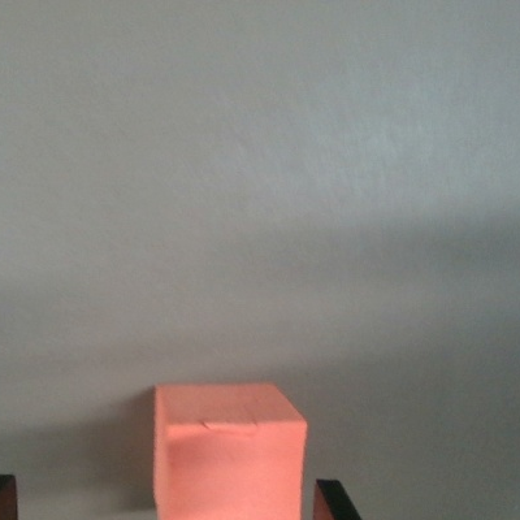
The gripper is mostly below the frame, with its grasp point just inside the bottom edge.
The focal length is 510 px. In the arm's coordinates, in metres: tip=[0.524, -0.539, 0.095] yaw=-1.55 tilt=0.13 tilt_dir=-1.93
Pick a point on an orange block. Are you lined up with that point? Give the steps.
Orange block: at (228, 466)
Where the gripper would land: (157, 438)
Gap right in the image ≈ 0.028 m
Gap up in the image ≈ -0.007 m
Image right, in the arm's axes = (cos(yaw), sin(yaw)) = (cos(-1.55), sin(-1.55)) = (0.021, -1.000)
Image up, in the arm's axes = (-sin(yaw), cos(yaw)) = (1.000, 0.021)
Move = gap right × image right + gap up × image up = 0.028 × (0.021, -1.000) + (-0.007) × (1.000, 0.021) = (-0.006, -0.028) m
Goal = tip + move = (0.524, -0.539) + (-0.006, -0.028) = (0.518, -0.567) m
Distance to move = √((-0.006)² + (-0.028)²) = 0.029 m
Lined up (within 0.02 m)? 0.029 ≥ 0.02, so no
